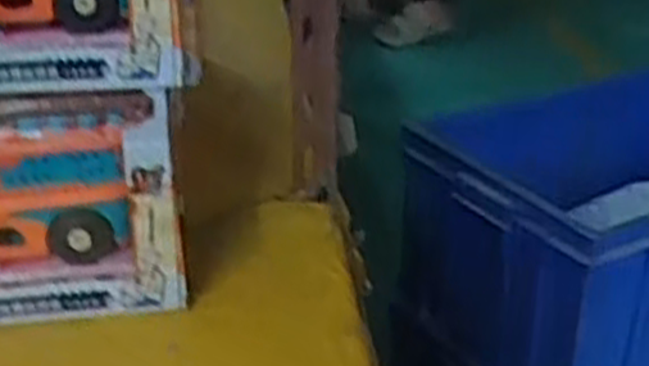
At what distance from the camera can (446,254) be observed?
4.473 feet

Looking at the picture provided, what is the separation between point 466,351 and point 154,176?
2.540 feet

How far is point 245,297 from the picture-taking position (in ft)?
2.17

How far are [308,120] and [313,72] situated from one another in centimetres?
3.7

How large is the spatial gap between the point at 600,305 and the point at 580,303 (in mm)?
26

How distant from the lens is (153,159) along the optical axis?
592mm

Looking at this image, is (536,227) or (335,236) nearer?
(335,236)

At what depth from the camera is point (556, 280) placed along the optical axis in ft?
3.71

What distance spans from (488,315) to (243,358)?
2.199ft

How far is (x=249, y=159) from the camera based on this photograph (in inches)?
34.34

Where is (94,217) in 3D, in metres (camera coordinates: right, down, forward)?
(-0.142, 0.021, 0.627)

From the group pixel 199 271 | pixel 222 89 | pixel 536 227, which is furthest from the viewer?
pixel 536 227

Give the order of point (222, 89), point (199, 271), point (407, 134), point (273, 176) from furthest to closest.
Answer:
1. point (407, 134)
2. point (222, 89)
3. point (273, 176)
4. point (199, 271)

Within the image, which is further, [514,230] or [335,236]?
[514,230]

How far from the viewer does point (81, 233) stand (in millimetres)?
622

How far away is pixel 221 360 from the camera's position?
60.5 cm

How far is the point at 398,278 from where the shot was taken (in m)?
1.46

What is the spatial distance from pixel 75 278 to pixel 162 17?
170 millimetres

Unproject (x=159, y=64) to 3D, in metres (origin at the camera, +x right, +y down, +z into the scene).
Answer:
(-0.105, -0.075, 0.646)

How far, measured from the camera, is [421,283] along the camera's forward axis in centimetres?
141.7

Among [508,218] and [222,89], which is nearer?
[222,89]

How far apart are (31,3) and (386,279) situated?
919 millimetres

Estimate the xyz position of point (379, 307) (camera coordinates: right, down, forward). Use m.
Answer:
(0.079, 0.181, 1.484)
